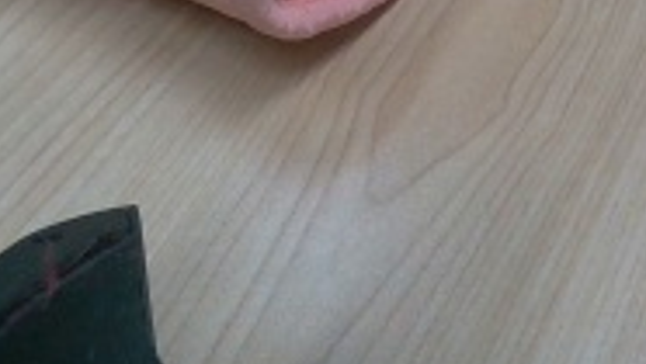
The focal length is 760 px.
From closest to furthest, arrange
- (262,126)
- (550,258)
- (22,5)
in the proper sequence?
(550,258) → (262,126) → (22,5)

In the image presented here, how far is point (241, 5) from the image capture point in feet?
0.47

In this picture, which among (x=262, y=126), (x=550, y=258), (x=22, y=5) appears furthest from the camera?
(x=22, y=5)

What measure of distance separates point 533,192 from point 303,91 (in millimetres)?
51

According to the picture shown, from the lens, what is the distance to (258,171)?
0.471ft

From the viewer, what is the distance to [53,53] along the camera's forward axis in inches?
6.72

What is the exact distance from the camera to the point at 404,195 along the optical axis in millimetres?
136

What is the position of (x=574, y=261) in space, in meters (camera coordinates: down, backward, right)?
(0.013, -0.123, 0.043)

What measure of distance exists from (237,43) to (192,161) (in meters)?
0.03

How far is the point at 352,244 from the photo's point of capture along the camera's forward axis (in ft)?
0.43

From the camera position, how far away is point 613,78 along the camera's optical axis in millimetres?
147

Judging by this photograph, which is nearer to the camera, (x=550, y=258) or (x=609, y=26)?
(x=550, y=258)

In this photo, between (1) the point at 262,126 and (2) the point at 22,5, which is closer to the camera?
(1) the point at 262,126

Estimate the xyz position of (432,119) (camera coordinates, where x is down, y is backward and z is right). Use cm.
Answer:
(-1.2, -14.6, 2.2)

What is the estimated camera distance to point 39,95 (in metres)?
0.16

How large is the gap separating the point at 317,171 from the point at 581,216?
0.160ft

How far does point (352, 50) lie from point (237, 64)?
0.078 feet

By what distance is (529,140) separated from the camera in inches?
5.50

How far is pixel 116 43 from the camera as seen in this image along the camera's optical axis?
0.559ft

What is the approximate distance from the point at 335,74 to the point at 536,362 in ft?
0.24

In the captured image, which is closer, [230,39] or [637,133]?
[637,133]

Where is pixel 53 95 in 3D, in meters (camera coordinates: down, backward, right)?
(-0.017, -0.163, -0.053)

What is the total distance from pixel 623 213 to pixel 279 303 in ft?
0.20
